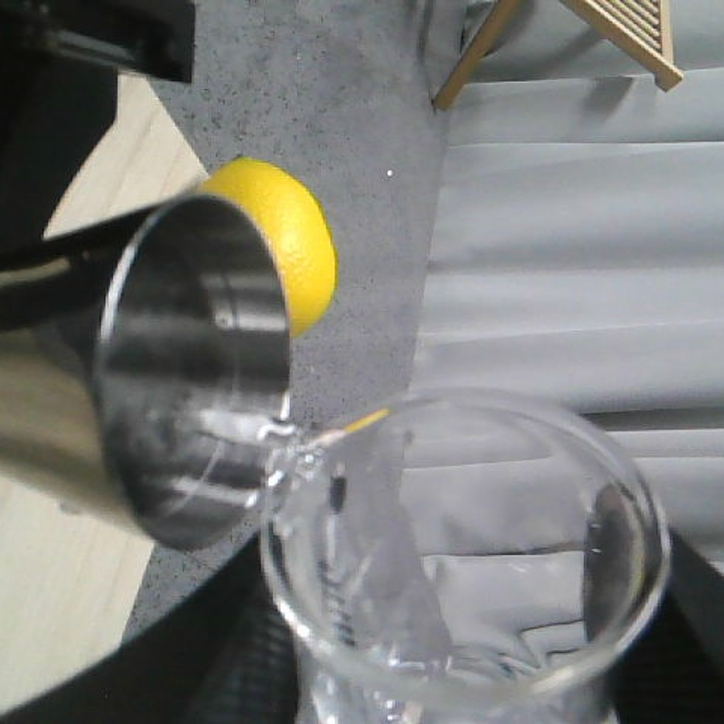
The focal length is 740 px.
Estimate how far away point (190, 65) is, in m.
0.168
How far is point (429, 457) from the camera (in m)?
0.113
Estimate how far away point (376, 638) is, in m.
0.122
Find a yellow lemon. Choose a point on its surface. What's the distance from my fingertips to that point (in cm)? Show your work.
Where the fingertips would meet: pixel (471, 546), depth ≈ 11.7 cm
Yellow lemon: pixel (275, 199), depth ≈ 32.6 cm
Forward = object depth - fingertip depth = 32.6 - 11.7 = 20.9 cm
Right of the fingertips ≈ -8.5 cm
Down from the fingertips ≈ -9.6 cm
Straight-line distance = √(forward² + right² + down²) = √(20.9² + (-8.5)² + (-9.6)²) = 24.5 cm
